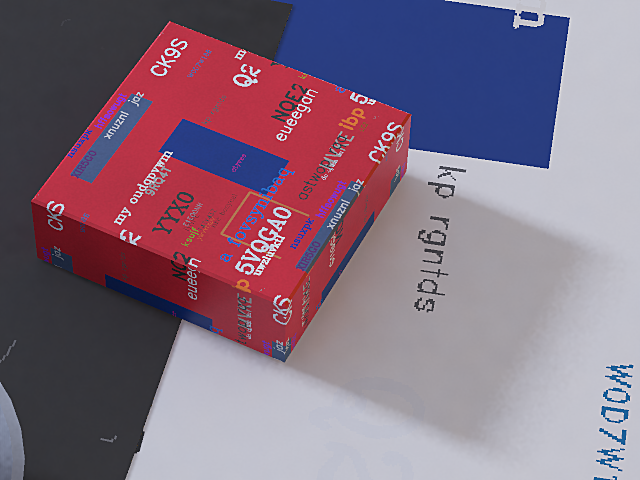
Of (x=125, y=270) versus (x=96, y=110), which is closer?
(x=125, y=270)

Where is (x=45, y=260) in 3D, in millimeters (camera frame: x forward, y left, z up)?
(663, 81, -6)

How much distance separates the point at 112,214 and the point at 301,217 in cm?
5.4

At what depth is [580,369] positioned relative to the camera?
2.118 feet

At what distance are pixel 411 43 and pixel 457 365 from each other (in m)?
0.13

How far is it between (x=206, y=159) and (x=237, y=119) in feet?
0.06

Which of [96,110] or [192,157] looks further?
[96,110]

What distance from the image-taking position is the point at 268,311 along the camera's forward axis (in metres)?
0.63

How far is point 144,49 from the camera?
28.34 inches

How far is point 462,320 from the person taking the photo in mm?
656

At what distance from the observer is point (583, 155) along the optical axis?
2.287 feet

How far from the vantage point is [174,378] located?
640 millimetres

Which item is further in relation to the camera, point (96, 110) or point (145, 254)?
point (96, 110)

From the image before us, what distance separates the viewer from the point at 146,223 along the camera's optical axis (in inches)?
25.17

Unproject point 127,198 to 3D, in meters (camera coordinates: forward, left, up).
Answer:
(0.645, 0.055, 0.012)

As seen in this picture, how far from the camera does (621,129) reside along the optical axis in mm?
704

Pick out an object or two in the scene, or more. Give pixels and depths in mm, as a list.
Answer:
- box [223, 189]: 648 mm

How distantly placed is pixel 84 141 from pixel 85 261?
0.04 m
